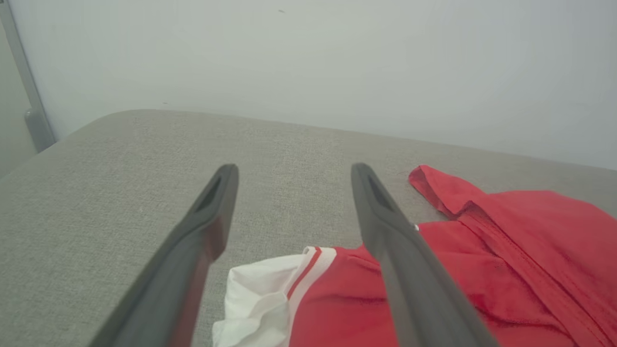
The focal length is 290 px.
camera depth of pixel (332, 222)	29.3 cm
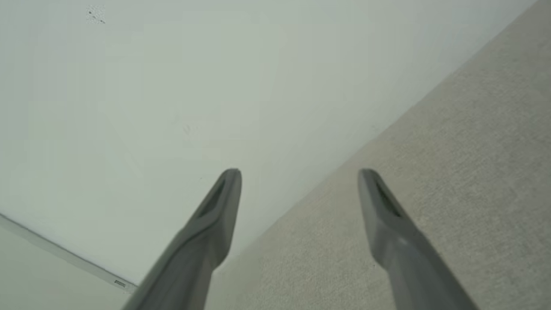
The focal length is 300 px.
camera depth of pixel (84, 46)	62.0 cm
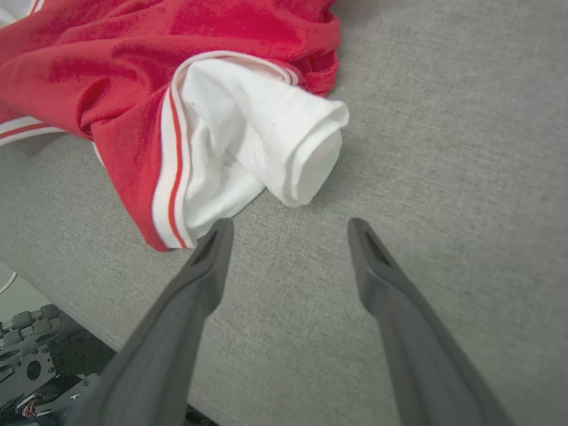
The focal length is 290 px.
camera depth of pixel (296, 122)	11.3 cm
